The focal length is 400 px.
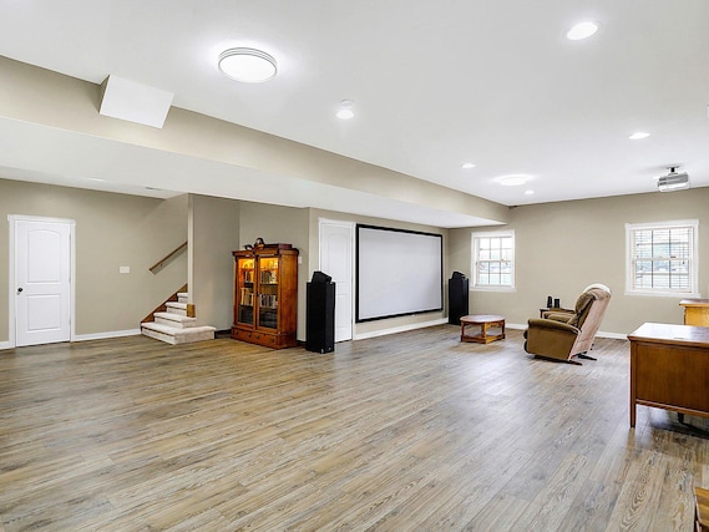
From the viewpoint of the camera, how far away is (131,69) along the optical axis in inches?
106

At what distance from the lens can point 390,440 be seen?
307 centimetres

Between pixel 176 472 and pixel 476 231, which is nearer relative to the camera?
pixel 176 472

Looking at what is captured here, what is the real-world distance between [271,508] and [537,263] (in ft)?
25.6

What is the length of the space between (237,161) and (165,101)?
840mm

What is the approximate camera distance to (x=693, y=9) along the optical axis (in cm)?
213

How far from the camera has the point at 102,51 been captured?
2.49m

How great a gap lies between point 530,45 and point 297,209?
4.75 metres

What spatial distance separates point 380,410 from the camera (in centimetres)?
371

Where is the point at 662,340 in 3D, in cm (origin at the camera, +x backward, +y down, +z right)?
(-327, 60, 247)

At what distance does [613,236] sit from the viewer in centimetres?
763

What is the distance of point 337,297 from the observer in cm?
698

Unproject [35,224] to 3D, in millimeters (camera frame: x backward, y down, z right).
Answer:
(-6432, -688, -5350)

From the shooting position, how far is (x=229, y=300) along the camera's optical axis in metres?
7.92

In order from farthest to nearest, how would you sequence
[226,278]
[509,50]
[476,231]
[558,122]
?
1. [476,231]
2. [226,278]
3. [558,122]
4. [509,50]

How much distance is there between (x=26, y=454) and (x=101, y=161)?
2.40 meters

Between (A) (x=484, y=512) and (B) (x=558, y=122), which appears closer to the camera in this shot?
(A) (x=484, y=512)

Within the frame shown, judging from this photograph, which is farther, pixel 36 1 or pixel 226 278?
pixel 226 278

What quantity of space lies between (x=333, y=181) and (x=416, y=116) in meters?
1.39

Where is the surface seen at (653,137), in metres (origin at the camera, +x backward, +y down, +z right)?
(-4.20, -1.32, 3.08)

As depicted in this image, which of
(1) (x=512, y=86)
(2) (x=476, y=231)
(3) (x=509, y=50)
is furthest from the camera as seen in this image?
(2) (x=476, y=231)

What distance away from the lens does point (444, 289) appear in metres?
9.79

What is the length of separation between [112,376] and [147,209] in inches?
161
